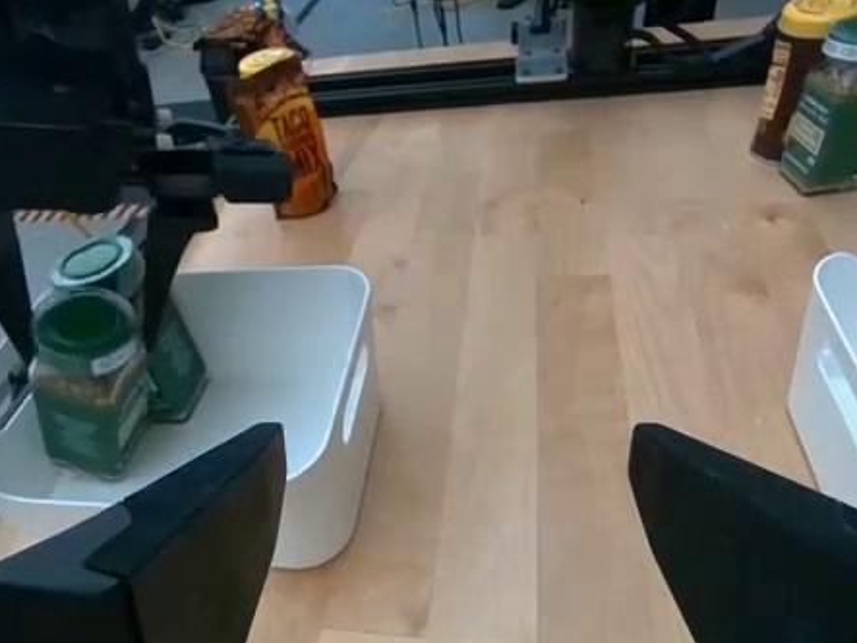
Left/right direction to push the green jar seen at (105, 264) to the green-lidded jar seen at (852, 86): right.
The green-lidded jar seen at (852, 86) is the target; the vertical direction the green jar seen at (105, 264) needs to travel in the image is up.
